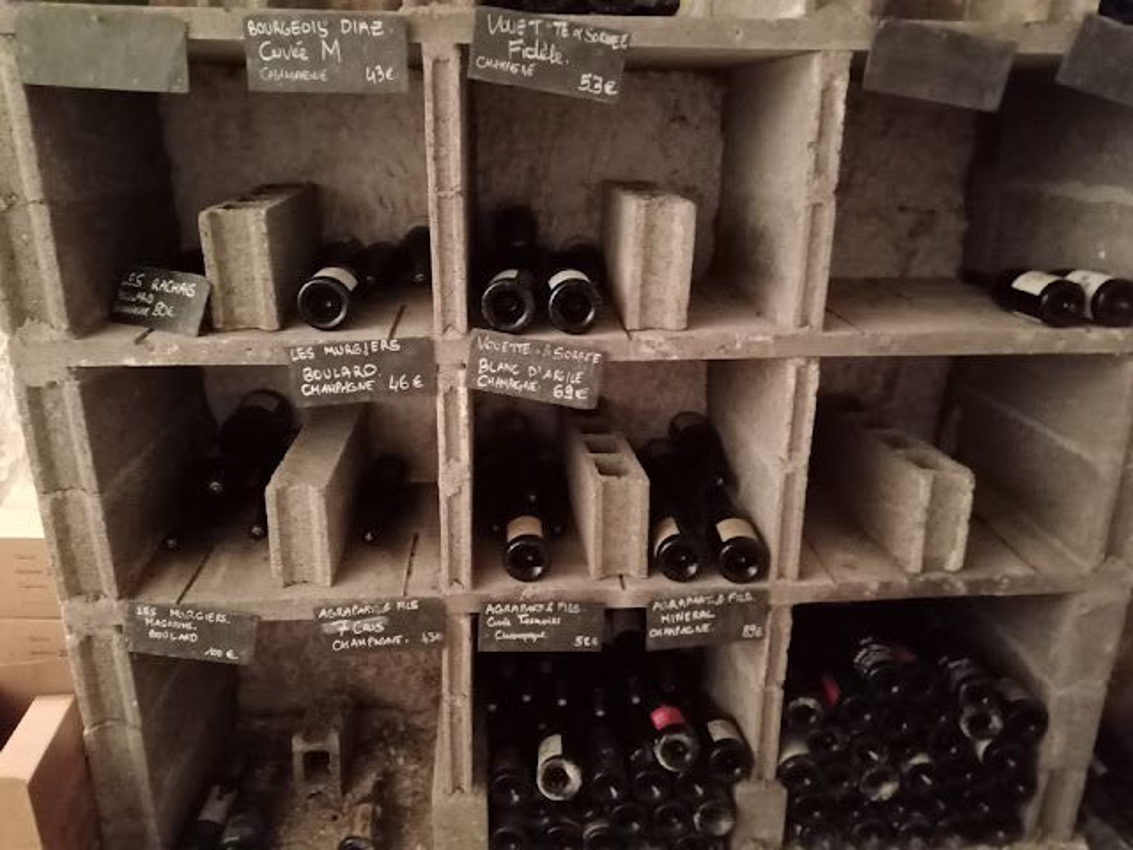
[INFO] straight-line distance the cinder block at (x=316, y=496) to the label reading cuvee m at (x=326, y=52) (meters): 0.66
[INFO] straight-line distance the point at (x=443, y=374) to the dusty wine bottle at (x=670, y=514) (meters): 0.48
[INFO] straight-line distance the point at (x=756, y=335) to the point at (x=82, y=264) (meters): 1.02
